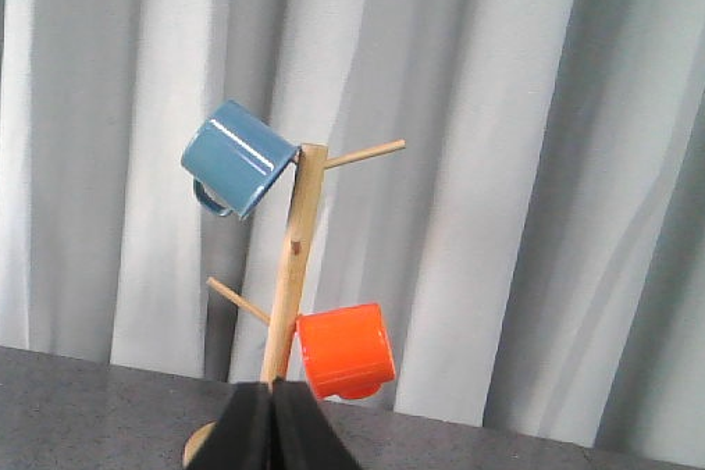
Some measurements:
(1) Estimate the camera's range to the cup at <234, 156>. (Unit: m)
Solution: 0.506
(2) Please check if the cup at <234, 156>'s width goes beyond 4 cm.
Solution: Yes.
